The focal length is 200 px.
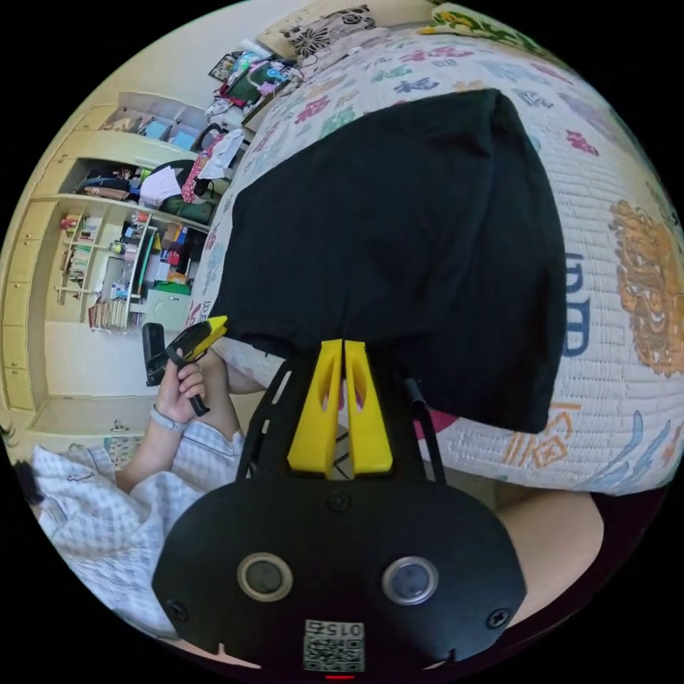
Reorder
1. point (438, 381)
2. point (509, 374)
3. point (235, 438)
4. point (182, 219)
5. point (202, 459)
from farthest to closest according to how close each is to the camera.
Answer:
point (182, 219)
point (235, 438)
point (202, 459)
point (438, 381)
point (509, 374)

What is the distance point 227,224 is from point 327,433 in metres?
0.632

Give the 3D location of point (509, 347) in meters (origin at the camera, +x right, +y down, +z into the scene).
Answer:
(0.117, 0.001, 0.106)

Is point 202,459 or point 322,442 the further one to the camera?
point 202,459

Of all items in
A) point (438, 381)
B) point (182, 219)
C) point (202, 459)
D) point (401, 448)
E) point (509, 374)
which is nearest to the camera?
point (401, 448)

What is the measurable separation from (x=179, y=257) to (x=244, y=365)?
2.346 metres

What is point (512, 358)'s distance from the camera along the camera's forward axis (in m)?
0.105

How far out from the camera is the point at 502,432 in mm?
112

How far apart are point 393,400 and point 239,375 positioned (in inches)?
18.78

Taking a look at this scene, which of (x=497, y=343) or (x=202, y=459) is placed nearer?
(x=497, y=343)

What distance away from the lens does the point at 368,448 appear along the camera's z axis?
0.206 feet

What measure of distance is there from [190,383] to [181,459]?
0.133 metres

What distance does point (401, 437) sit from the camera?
0.214 ft

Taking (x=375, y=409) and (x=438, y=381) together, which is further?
(x=438, y=381)

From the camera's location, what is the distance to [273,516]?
3.9cm

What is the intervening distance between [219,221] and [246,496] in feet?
2.528

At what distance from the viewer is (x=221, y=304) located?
0.366 m

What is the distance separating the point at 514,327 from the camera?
0.340 ft

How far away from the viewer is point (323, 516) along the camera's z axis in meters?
0.040

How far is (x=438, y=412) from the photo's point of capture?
144 mm

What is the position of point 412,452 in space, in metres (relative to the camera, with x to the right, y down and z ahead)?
(0.025, 0.037, 0.060)

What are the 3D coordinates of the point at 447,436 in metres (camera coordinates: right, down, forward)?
(0.091, 0.076, 0.143)
